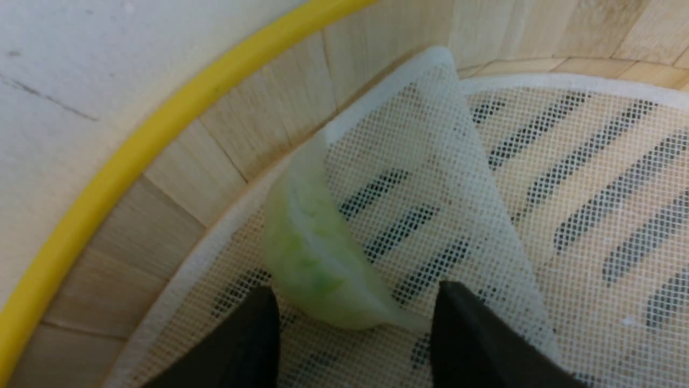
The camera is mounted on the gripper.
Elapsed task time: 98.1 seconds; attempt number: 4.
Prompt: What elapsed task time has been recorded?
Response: The recorded elapsed task time is 98.1 seconds.

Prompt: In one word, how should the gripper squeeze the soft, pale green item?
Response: Gently

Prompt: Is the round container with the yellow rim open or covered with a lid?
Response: The container is open.

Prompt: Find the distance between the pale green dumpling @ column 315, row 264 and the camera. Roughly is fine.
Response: around 122 millimeters

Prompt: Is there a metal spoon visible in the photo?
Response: No, there is no metal spoon visible in the photo.

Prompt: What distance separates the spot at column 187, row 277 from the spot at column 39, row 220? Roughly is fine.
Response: around 42 millimeters

